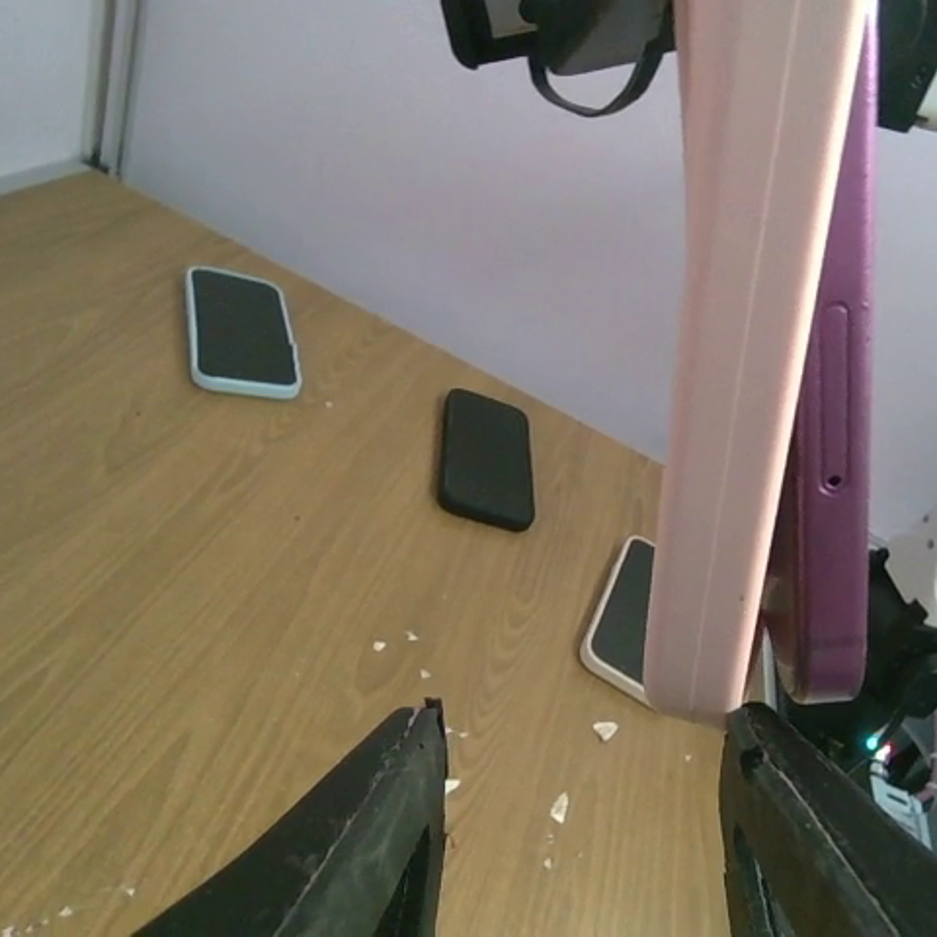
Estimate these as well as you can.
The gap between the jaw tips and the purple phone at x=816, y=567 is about 37 millimeters.
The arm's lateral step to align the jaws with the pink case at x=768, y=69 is 15 millimeters to the right.
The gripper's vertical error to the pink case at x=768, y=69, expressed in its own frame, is 75 millimeters up.
